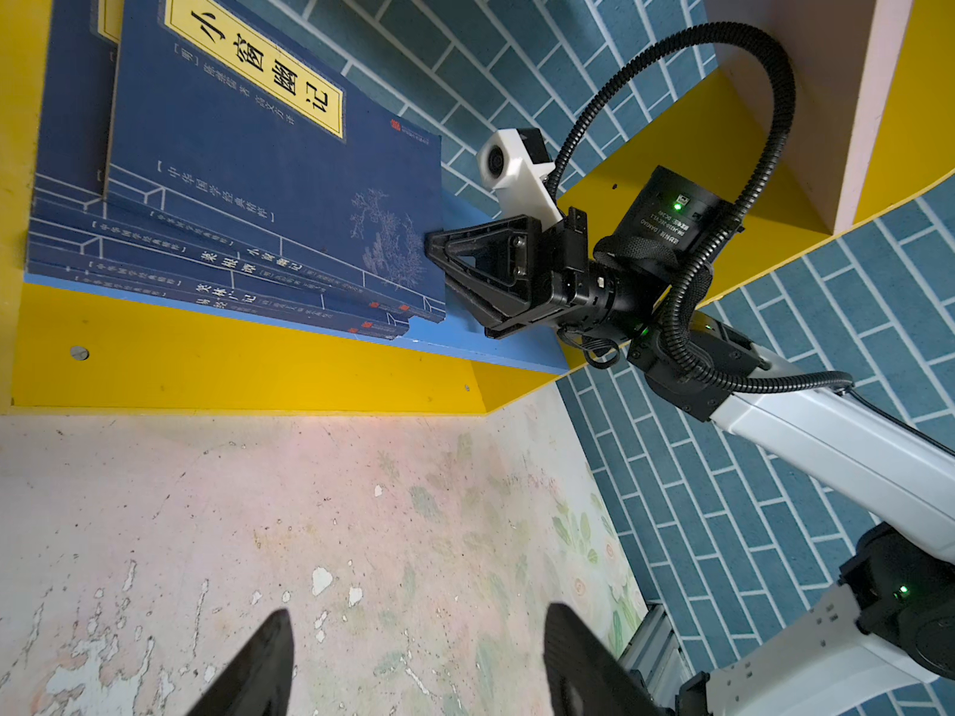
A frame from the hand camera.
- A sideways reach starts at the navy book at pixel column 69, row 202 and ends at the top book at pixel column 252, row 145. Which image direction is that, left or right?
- right
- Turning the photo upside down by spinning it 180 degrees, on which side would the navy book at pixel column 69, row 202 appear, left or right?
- right
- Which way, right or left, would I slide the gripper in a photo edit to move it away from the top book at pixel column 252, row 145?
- right
